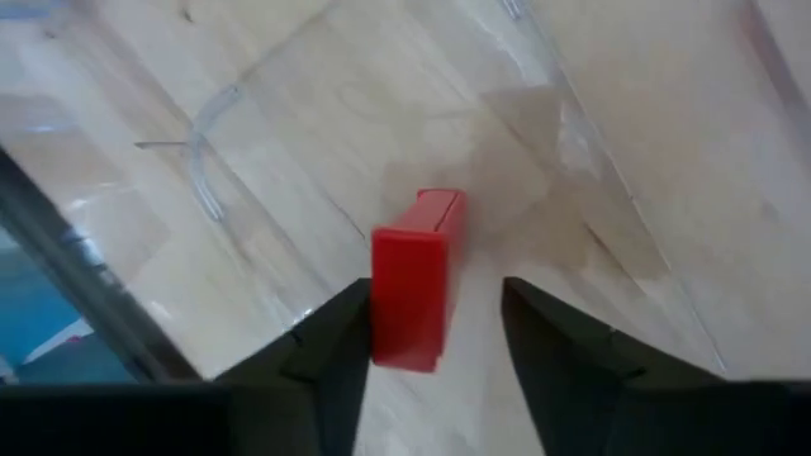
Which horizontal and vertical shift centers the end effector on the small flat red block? Getting the TCP in line with the small flat red block takes 8 mm left and 13 mm up.
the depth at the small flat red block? The small flat red block sits 92 mm from the camera.
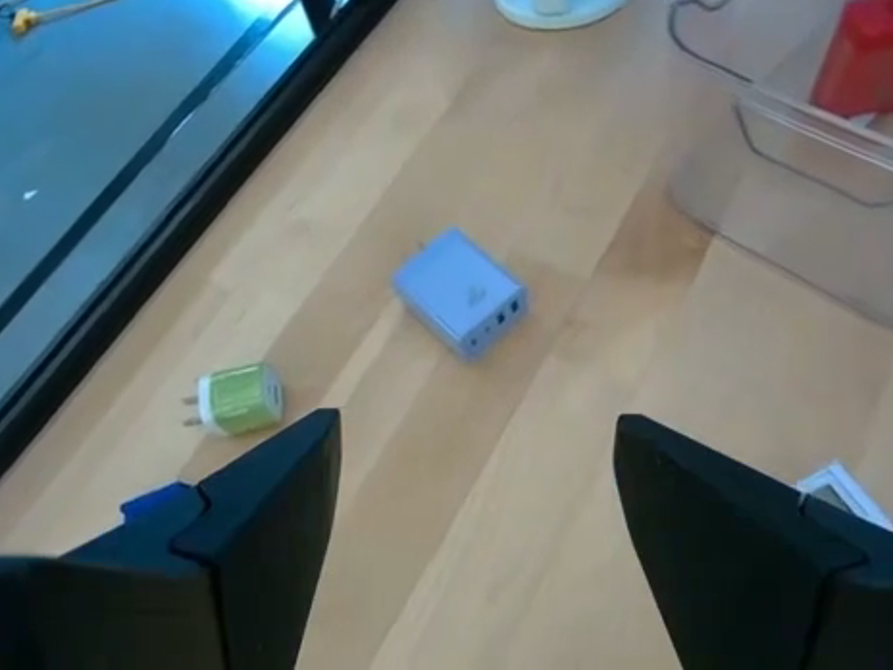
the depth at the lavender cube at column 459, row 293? The lavender cube at column 459, row 293 sits 315 mm from the camera.
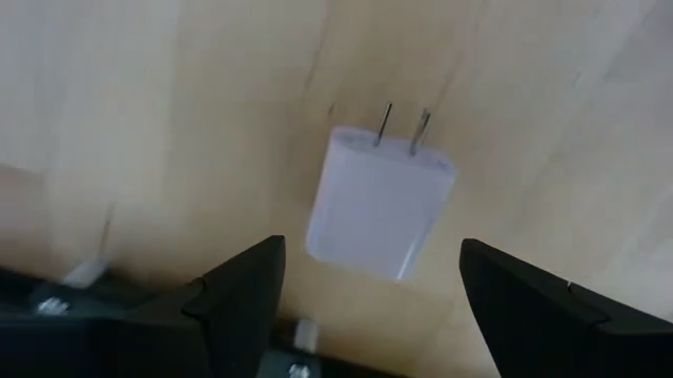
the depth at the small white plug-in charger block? The small white plug-in charger block sits 108 mm from the camera.
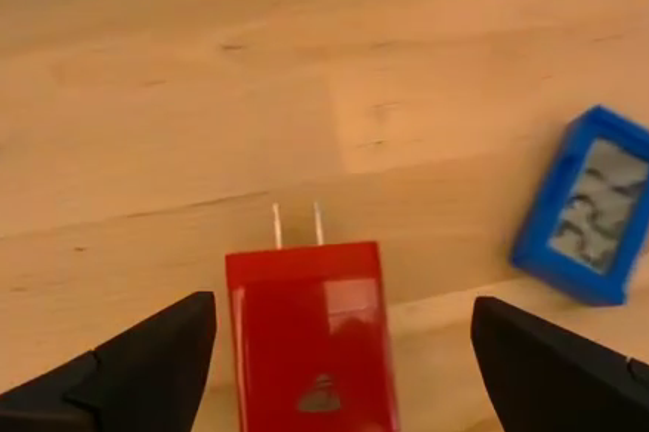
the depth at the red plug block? The red plug block sits 127 mm from the camera.
